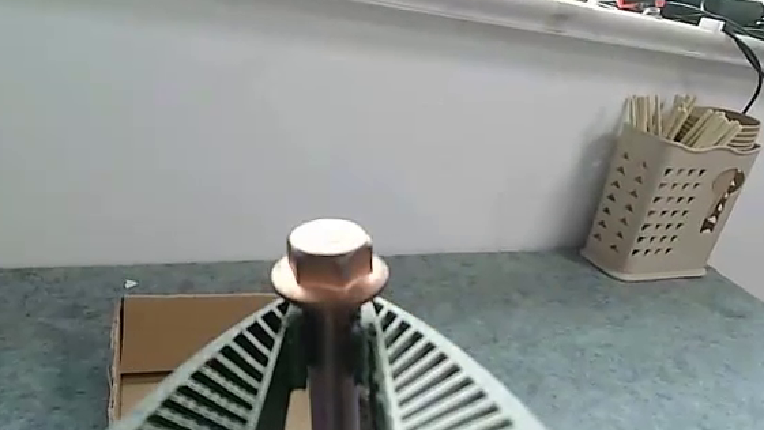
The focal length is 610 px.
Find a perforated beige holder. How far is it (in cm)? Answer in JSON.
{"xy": [663, 203], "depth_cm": 65.6}
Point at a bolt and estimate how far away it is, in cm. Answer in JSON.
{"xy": [328, 336], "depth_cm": 11.7}
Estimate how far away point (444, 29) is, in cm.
53.3
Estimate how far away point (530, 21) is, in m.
0.542
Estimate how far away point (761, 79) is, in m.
0.688
